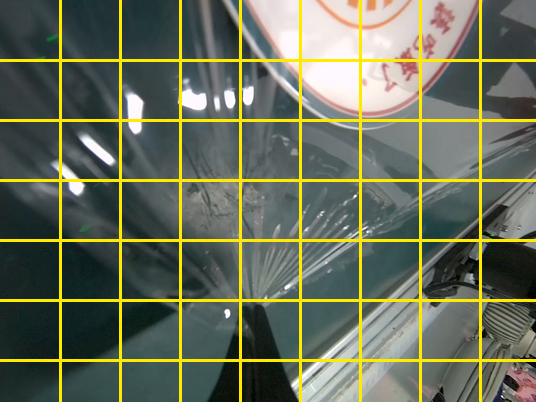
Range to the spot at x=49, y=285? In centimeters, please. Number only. 6.5
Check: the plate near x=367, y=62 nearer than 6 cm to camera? No
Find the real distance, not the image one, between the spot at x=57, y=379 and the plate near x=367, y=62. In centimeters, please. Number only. 16.2
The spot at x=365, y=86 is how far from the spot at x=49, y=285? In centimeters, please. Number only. 13.0
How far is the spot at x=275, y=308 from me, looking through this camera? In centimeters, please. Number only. 13.6
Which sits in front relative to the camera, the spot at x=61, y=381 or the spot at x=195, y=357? spot at x=61, y=381
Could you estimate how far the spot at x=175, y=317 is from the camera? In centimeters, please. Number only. 9.7
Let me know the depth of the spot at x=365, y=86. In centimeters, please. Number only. 9.5
